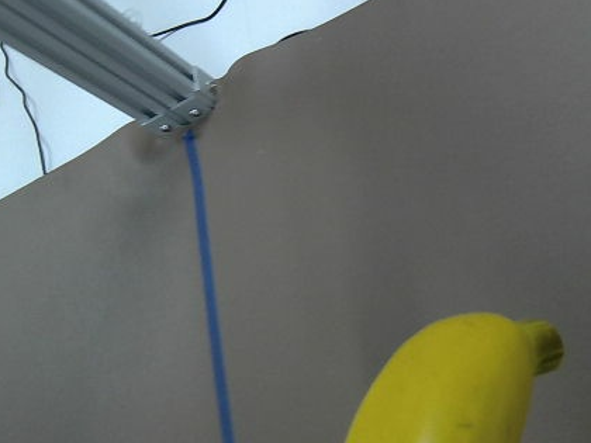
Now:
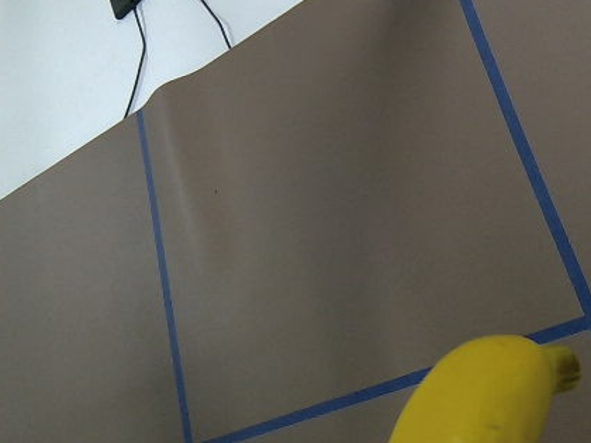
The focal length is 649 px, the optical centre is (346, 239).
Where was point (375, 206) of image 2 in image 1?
[84, 408]
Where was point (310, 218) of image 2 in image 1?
[30, 407]
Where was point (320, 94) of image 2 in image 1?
[63, 268]
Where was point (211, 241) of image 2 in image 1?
out of view
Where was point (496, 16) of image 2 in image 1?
[220, 219]
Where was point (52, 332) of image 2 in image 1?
out of view
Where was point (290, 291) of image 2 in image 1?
out of view
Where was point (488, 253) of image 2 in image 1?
out of view
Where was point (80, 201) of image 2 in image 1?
out of view
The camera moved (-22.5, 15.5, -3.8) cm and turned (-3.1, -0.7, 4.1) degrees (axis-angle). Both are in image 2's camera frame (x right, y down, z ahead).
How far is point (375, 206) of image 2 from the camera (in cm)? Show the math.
Match in image 1: (84, 408)
Lens distortion: small
With the camera's turn undone = (84, 408) rotated by (3.1, 0.7, -4.1) degrees = (108, 388)
Shift in x = 108 - 375 = -267 px
Pixels from centre = 108 - 346 = -238 px
Depth = (focal length · move right - pixels from centre · move ahead) / shift = (649 · (-22.5) - (-238) · (-3.8)) / (-267) = (-14602.5 - 904.4) / (-267) = -15506.9 / (-267) = 58.1 cm
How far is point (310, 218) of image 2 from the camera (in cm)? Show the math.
Match in image 1: (30, 407)
Lens distortion: small
With the camera's turn undone = (30, 407) rotated by (3.1, 0.7, -4.1) degrees = (55, 391)
Shift in x = 55 - 310 = -255 px
Pixels from centre = 55 - 346 = -291 px
Depth = (focal length · move right - pixels from centre · move ahead) / shift = (649 · (-22.5) - (-291) · (-3.8)) / (-255) = (-14602.5 - 1105.8) / (-255) = -15708.3 / (-255) = 61.6 cm
